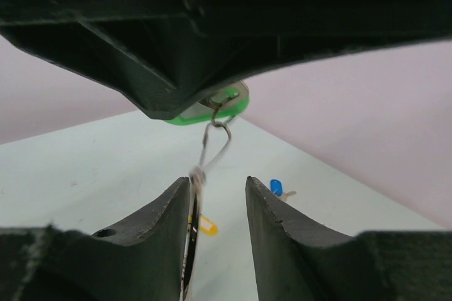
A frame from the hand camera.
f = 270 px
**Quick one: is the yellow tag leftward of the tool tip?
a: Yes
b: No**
a: Yes

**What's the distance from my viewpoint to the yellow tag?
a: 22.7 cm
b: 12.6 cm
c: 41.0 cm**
c: 41.0 cm

